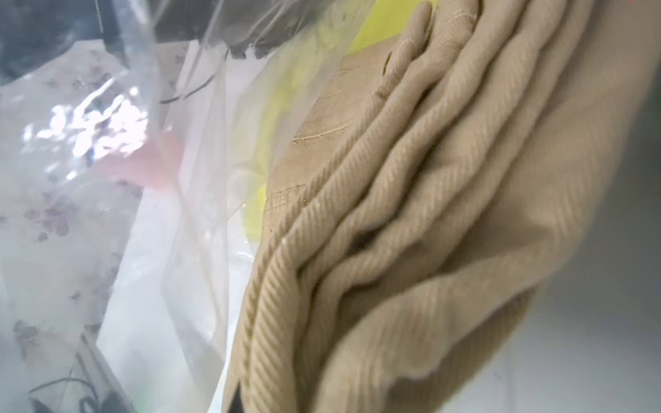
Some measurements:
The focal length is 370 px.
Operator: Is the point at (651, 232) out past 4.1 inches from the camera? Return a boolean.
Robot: true
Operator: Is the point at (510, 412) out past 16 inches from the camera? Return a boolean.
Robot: false
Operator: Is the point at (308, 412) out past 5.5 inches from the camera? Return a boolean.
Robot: false
